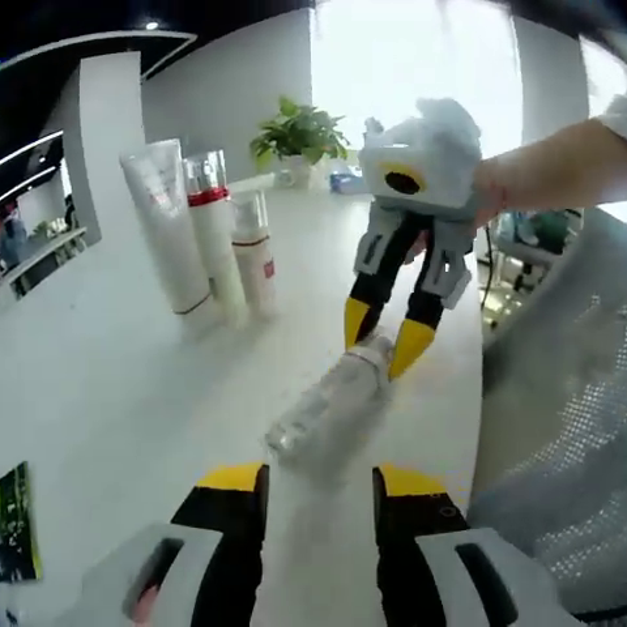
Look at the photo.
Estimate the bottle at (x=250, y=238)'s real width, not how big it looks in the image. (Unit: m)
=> about 0.030 m
